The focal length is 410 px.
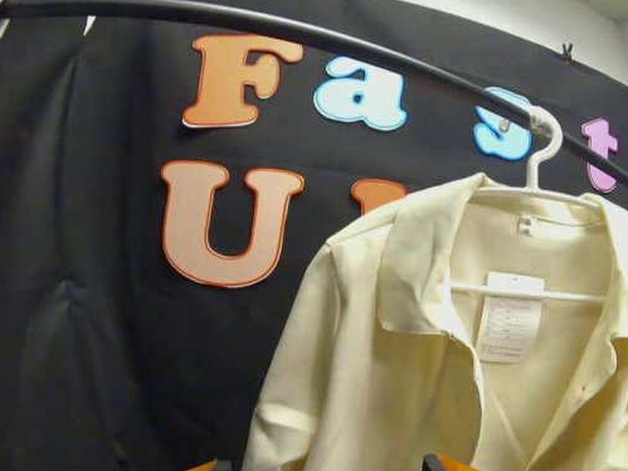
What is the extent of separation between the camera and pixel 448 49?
40.30 inches

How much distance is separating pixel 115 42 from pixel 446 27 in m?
0.938

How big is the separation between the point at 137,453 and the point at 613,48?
7.402 feet

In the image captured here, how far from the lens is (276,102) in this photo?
2.953 feet

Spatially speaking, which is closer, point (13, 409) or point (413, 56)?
point (13, 409)

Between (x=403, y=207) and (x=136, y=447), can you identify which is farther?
(x=136, y=447)

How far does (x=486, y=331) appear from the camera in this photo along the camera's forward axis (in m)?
0.307

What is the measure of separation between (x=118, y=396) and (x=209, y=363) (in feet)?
0.913

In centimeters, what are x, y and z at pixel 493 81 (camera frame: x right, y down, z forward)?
(50.6, -51.9, 100.4)

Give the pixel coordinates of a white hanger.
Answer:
(532, 179)

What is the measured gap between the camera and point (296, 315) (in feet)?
1.194

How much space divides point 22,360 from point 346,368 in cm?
68.6

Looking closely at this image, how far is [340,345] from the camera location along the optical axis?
0.327 metres

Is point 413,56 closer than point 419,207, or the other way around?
point 419,207

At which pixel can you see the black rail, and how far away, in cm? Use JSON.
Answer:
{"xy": [277, 32], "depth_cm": 22.7}

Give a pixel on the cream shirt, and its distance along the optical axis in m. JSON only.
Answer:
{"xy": [480, 391], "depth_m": 0.252}

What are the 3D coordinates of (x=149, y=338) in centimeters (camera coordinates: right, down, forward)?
(-40.7, 27.5, 89.8)

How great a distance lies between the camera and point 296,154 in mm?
891

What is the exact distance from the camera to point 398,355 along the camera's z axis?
319mm

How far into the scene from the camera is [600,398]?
0.861ft
